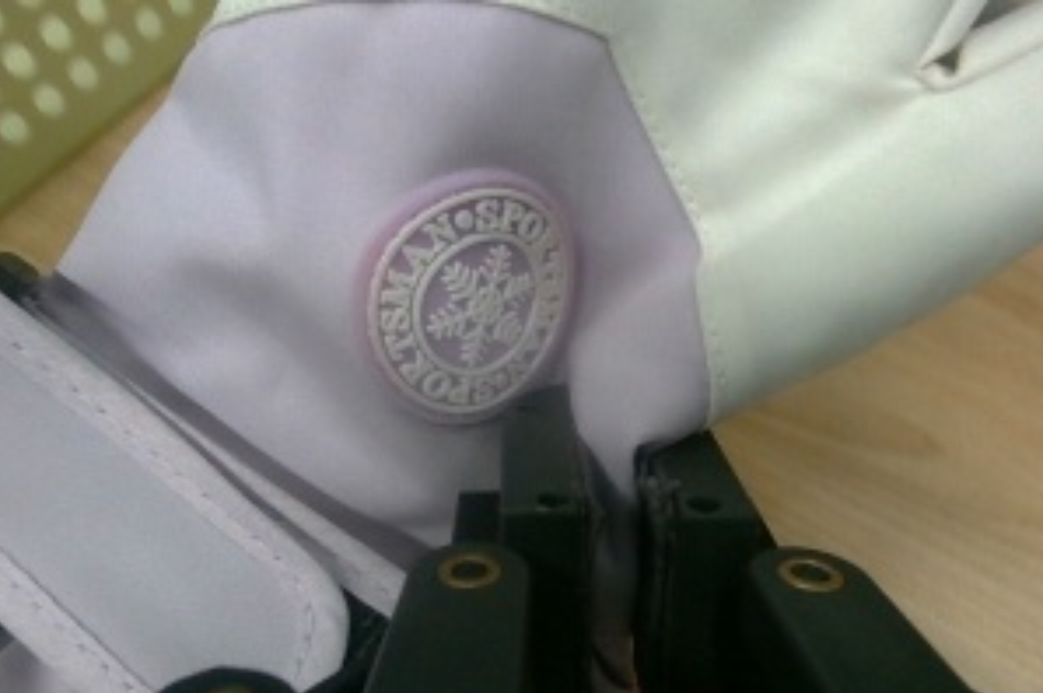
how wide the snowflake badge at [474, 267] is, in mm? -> 28 millimetres
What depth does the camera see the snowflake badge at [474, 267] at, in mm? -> 88 millimetres
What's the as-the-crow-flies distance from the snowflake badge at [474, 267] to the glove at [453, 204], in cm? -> 0.8 centimetres
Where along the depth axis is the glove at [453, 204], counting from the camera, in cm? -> 8.3 centimetres
